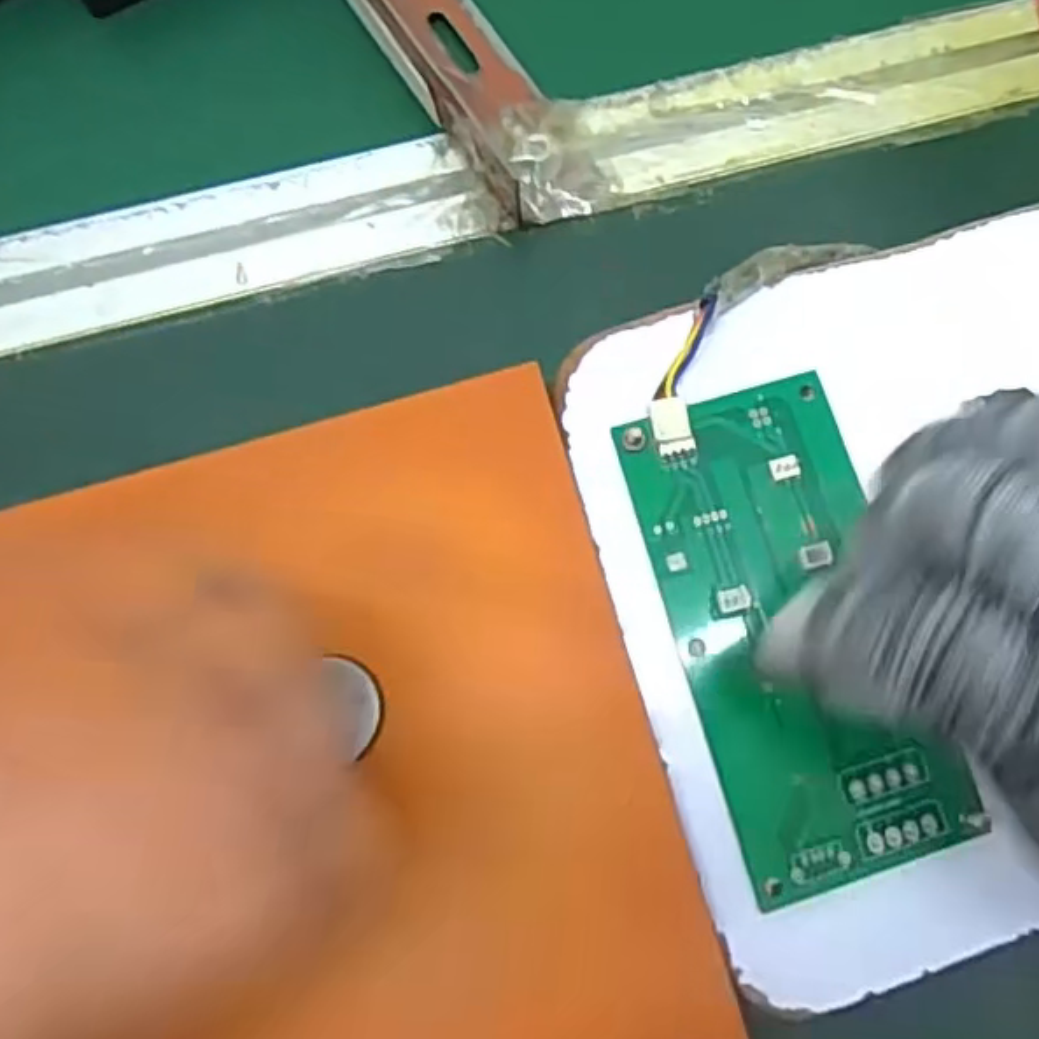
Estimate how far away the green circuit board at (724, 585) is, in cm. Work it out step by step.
Endpoints: (717, 397), (877, 875)
Real size: about 14.0 cm
Size in the image = sqrt((877 - 717)^2 + (875 - 397)^2) = 504 px
Focal length: about 990 px
Depth = focal length * real size / size in the image = 990 * 14.0 / 504 = 27.5 cm
